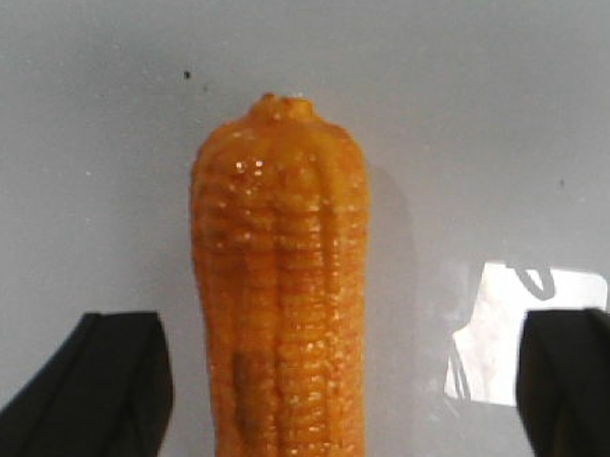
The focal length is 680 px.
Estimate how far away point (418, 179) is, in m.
0.188
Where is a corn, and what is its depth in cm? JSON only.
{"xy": [280, 184], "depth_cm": 15.0}
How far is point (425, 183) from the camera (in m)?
0.188
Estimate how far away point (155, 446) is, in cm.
10.2
